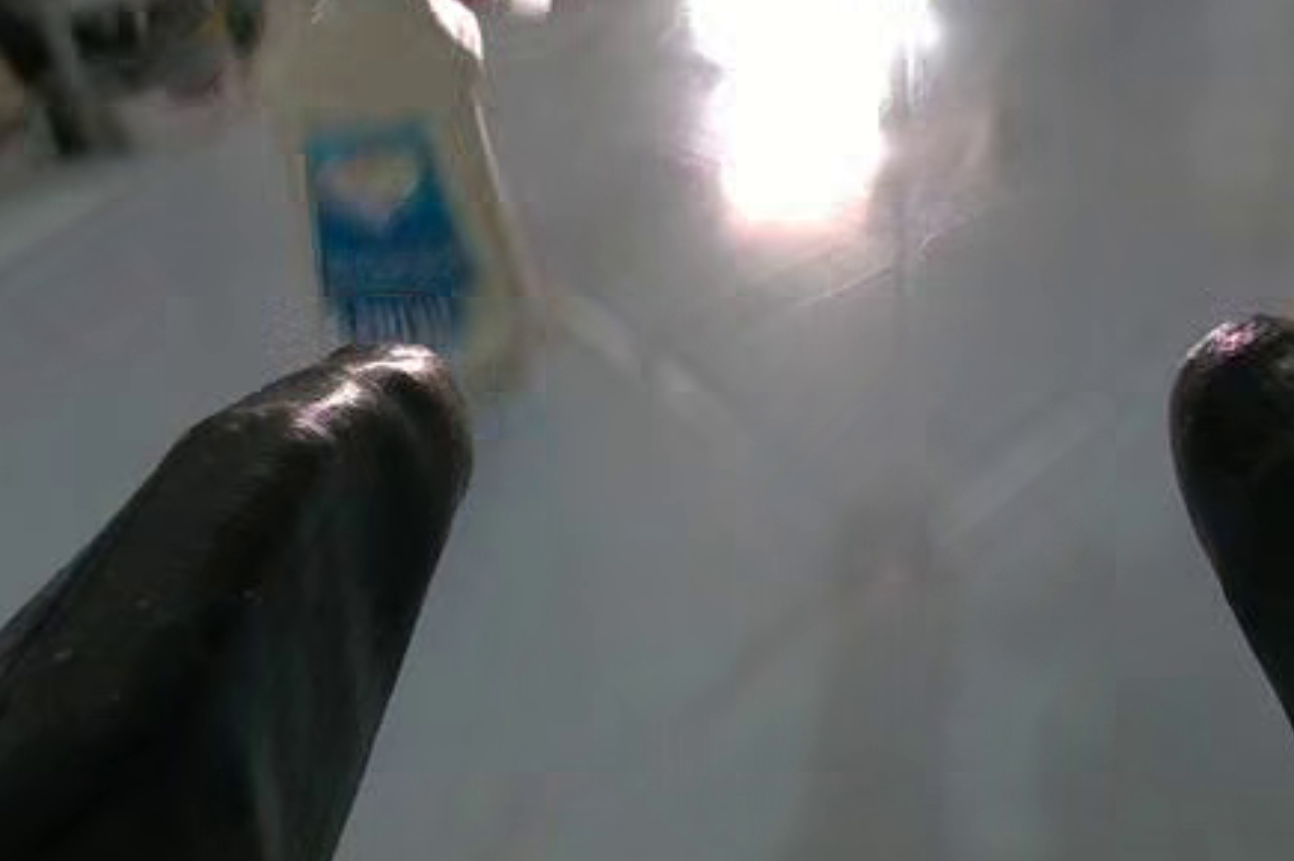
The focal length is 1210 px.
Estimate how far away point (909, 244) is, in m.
0.40
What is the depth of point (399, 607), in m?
0.09
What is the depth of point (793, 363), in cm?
34.2
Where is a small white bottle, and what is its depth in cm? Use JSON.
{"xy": [369, 69], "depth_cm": 28.1}
